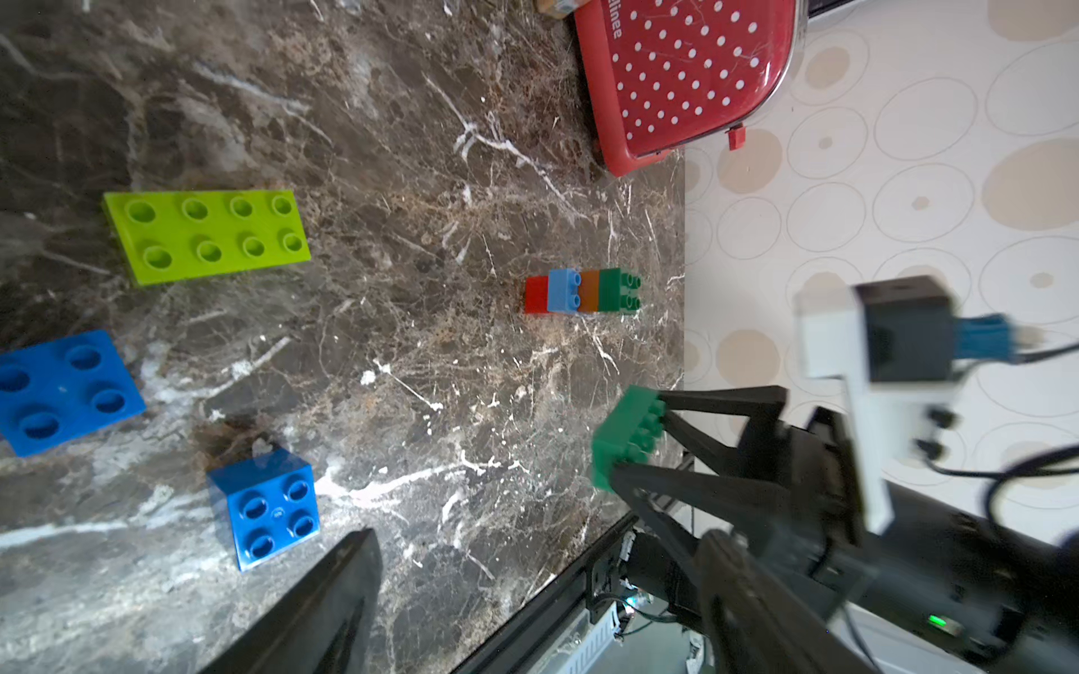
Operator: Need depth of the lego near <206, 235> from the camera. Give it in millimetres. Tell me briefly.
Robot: Looking through the camera, the lego near <206, 235> is about 158 millimetres away.
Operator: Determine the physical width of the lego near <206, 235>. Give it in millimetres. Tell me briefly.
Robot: The width across the lego near <206, 235> works out to 33 millimetres.
